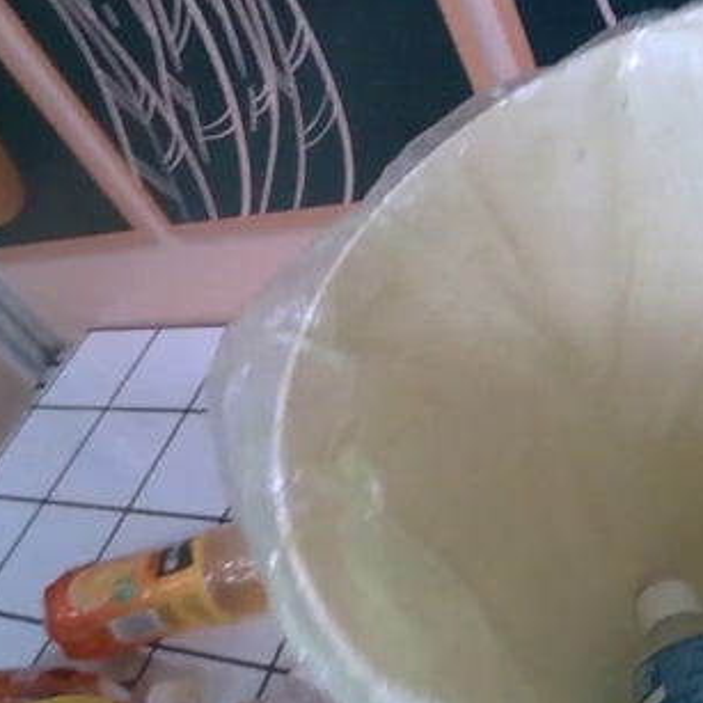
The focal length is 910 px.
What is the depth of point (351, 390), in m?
0.252
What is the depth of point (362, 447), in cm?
25.1
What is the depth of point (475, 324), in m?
0.311
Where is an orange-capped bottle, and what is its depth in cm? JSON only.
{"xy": [106, 607], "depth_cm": 56.6}
